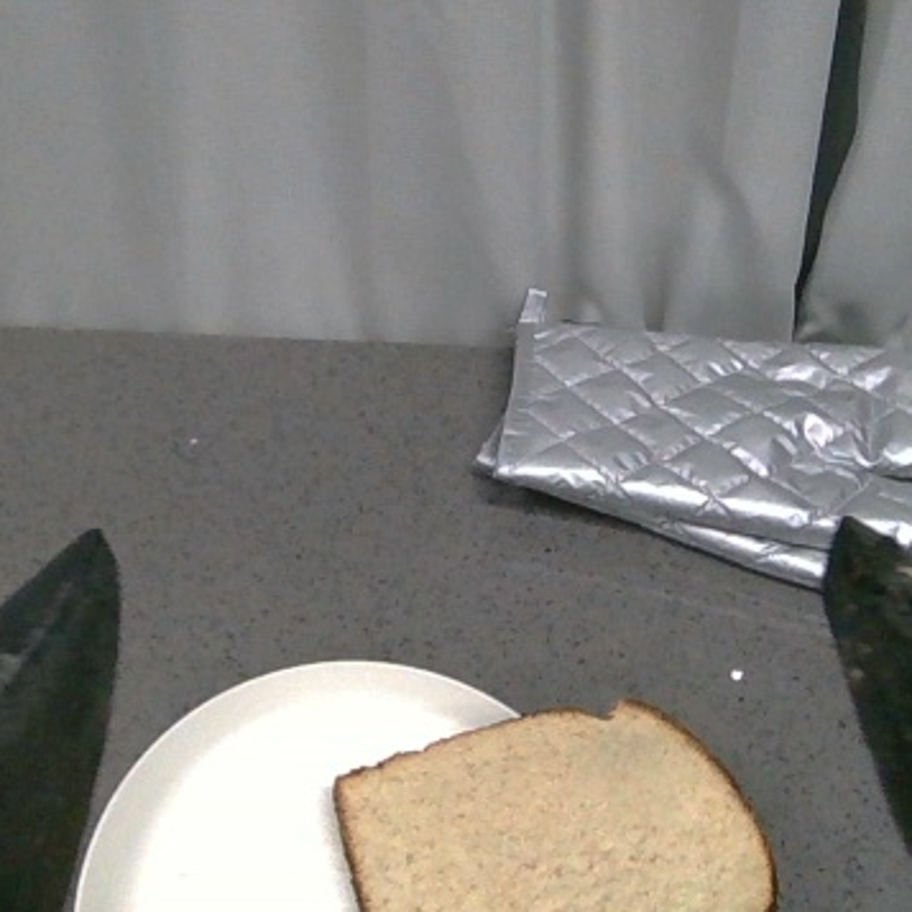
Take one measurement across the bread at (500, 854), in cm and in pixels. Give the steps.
True span ≈ 14.0 cm
Edge pixels: (352, 875), (755, 819)
Apparent span = √((755 - 352)² + (875 - 819)²) = 407 px
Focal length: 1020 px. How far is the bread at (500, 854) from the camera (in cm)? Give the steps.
Distance from the camera = focal length × true span / apparent span = 1020 × 14.0 / 407 = 35.1 cm
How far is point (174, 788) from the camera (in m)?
0.383
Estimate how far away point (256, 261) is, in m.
0.631
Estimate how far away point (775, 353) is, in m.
0.582
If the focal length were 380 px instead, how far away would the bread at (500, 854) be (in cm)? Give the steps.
Distance from the camera = focal length × true span / apparent span = 380 × 14.0 / 407 = 13.1 cm
